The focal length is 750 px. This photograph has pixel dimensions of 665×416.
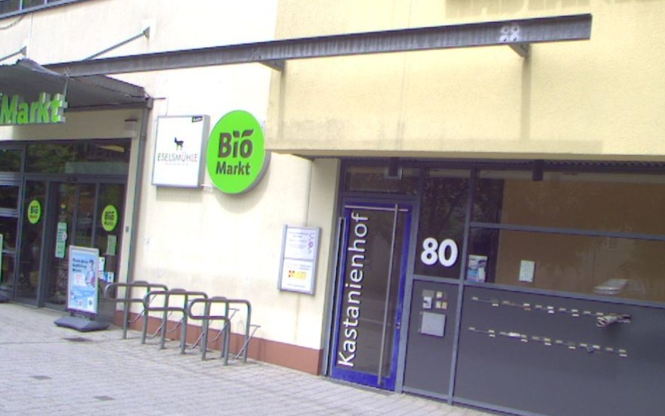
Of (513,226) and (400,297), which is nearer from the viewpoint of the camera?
(400,297)

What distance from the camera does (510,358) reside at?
801cm

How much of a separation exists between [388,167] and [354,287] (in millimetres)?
1493

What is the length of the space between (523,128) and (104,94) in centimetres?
659

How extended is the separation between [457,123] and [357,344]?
11.2ft

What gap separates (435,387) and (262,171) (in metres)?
3.61

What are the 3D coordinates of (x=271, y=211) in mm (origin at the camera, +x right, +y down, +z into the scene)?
(-808, 55, 10030)

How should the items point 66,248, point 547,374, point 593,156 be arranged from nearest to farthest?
point 593,156 < point 547,374 < point 66,248

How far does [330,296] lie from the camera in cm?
939

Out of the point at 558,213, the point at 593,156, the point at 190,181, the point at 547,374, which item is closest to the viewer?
the point at 593,156

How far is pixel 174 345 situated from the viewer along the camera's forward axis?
413 inches

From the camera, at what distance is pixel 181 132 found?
11043mm

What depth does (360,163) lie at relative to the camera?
9318 millimetres

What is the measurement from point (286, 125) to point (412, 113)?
1692mm

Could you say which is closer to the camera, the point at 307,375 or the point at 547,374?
the point at 547,374

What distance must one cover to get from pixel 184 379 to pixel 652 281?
5.59 m

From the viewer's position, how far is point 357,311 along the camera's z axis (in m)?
9.15

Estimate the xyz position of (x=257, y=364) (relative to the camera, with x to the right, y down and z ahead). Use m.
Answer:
(-0.97, 1.97, 9.59)

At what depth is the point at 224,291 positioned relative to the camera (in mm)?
10370

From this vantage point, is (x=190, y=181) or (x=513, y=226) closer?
(x=513, y=226)

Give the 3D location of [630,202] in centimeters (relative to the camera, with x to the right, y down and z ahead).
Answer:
(359, -6, 891)

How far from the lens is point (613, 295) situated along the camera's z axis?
8.91m

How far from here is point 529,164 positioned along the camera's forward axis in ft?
26.5
